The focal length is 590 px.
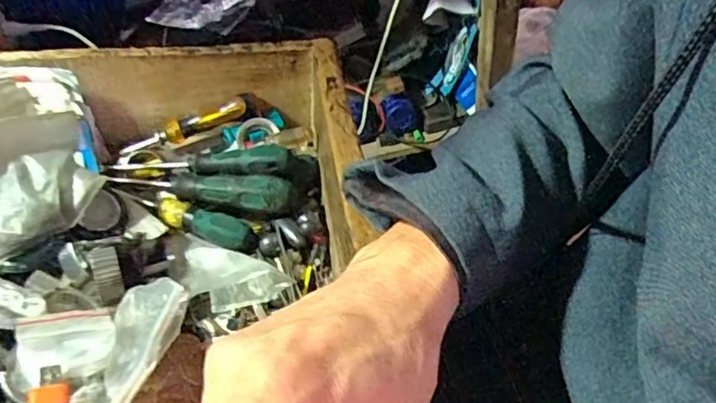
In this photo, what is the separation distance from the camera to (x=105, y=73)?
1.521 ft

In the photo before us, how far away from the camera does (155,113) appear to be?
1.630ft

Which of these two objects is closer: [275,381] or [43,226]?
[275,381]

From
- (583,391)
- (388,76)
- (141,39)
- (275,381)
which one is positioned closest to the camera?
(275,381)

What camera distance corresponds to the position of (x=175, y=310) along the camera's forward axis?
1.037ft

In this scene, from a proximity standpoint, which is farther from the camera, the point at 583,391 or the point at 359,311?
the point at 583,391

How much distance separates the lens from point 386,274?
25.6cm

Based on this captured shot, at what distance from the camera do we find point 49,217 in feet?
1.292

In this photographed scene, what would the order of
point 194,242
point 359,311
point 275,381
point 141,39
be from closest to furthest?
point 275,381 < point 359,311 < point 194,242 < point 141,39

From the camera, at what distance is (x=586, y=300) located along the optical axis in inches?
11.99

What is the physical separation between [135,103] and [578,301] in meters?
0.372

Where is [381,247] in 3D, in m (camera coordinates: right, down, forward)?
(0.011, 0.022, 0.280)

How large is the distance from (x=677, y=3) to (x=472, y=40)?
0.524 metres

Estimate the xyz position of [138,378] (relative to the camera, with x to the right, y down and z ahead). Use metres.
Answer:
(-0.116, 0.094, 0.314)

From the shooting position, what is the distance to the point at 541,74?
0.372 m

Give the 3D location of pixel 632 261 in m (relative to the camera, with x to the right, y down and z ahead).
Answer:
(0.140, 0.031, 0.303)

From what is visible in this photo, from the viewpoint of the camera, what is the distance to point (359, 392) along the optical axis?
8.21 inches

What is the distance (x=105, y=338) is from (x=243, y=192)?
158mm

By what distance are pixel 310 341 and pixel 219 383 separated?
0.115ft

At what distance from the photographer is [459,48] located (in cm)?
75.7

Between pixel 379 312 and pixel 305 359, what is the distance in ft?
0.137

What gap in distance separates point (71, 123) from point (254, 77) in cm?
14.6
